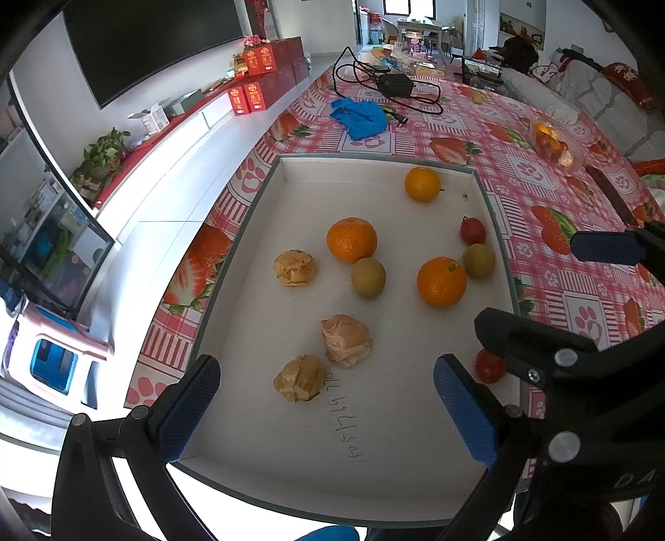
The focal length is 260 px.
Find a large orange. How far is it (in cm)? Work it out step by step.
Location: (352, 241)
Edges: (329, 248), (375, 230)
Apparent span = √((375 - 329)² + (248 - 230)²) = 49 px
Real span ≈ 3.7 cm
Depth = focal length × real span / apparent span = 260 × 3.7 / 49 = 19.6 cm
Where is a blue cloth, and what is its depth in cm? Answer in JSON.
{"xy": [365, 119], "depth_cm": 33.0}
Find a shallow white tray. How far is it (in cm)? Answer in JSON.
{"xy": [375, 451], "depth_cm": 13.0}
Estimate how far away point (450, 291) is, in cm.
15.5
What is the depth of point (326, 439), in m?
0.14
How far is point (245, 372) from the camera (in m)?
0.17
